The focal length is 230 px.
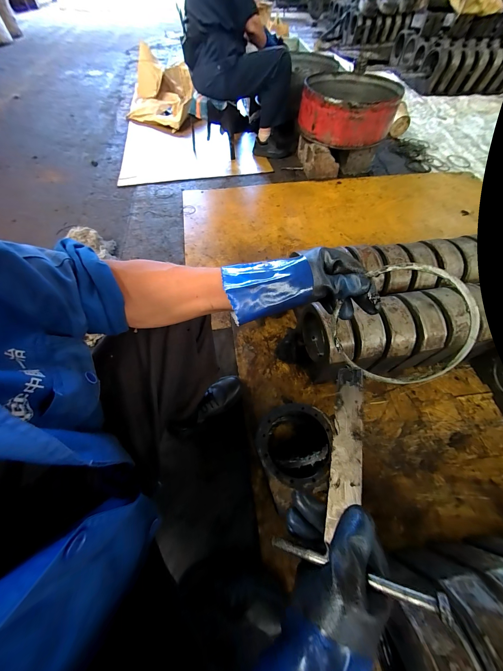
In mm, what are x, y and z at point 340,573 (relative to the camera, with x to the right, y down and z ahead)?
(76, 205, 197)

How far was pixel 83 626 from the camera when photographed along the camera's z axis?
0.23m

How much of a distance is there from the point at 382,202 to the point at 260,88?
1.07 metres

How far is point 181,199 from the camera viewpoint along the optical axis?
4.813ft

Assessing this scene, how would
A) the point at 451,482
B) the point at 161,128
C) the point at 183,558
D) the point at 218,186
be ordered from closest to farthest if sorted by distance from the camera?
the point at 183,558, the point at 451,482, the point at 218,186, the point at 161,128

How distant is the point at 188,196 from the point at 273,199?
55.3 centimetres

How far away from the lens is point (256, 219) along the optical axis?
1.34 metres

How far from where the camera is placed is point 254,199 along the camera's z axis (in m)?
1.46

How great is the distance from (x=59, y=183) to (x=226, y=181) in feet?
3.81

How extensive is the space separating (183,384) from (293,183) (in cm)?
162.6

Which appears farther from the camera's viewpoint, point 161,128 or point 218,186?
point 161,128

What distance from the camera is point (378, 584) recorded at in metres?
0.20

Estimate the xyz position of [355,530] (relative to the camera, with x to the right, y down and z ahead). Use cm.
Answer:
(10.0, 18.7, 22.0)

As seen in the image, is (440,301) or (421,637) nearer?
(421,637)

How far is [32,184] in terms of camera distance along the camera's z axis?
1.61 metres

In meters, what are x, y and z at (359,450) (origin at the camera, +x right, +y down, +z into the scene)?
(0.133, 0.142, 0.283)

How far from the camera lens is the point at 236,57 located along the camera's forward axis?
1360 millimetres

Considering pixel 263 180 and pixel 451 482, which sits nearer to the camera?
pixel 451 482

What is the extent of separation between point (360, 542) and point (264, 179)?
6.299 feet

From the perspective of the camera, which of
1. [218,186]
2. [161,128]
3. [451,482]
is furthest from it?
[161,128]

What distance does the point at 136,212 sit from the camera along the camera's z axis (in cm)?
140.3

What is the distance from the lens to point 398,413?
0.79 m

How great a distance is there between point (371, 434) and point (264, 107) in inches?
81.98
